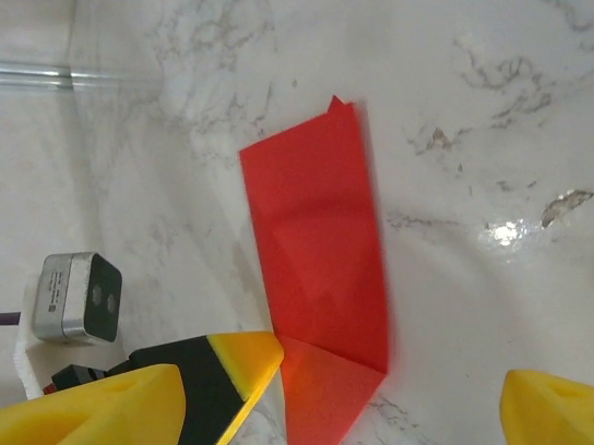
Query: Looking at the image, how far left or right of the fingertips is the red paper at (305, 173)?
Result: 1.8cm to the left
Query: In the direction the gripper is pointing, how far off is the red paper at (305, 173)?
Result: about 11.4cm
